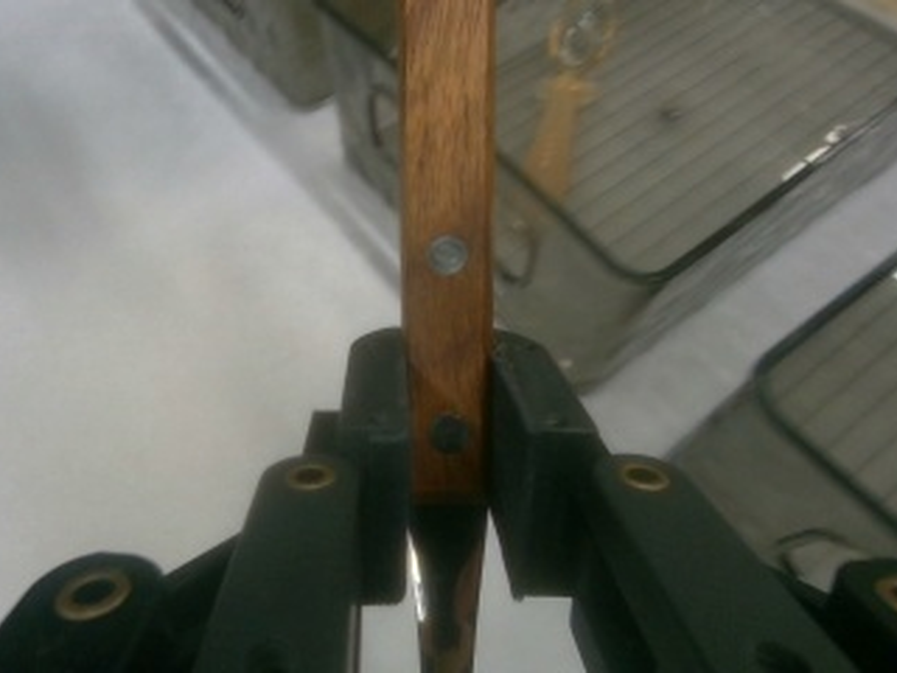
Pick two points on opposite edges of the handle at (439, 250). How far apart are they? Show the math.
True size ≈ 1.2 cm
Edges: (402, 250), (489, 250)
Apparent size = 489 − 402 = 87 px
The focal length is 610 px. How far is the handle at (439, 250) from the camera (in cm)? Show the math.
Distance = focal length × true size ÷ apparent size = 610 × 1.2 ÷ 87 = 8.4 cm
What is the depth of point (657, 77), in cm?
28.4
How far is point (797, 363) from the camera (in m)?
0.214
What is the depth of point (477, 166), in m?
0.080
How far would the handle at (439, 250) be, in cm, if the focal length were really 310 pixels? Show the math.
Distance = focal length × true size ÷ apparent size = 310 × 1.2 ÷ 87 = 4.3 cm
